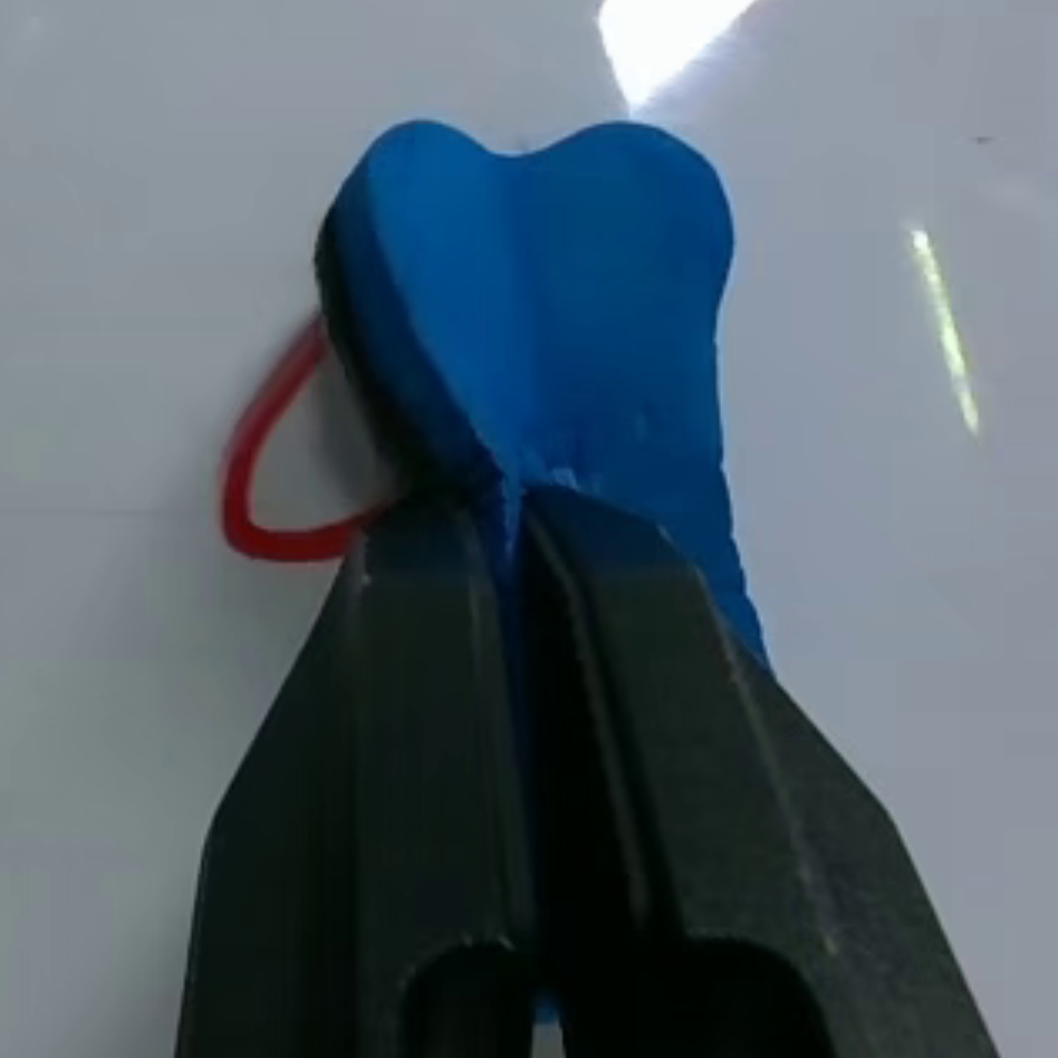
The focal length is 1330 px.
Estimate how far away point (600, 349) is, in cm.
10.7
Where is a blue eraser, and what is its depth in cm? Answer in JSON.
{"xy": [520, 306], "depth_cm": 10.7}
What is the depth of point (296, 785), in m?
0.07
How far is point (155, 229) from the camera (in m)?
0.12
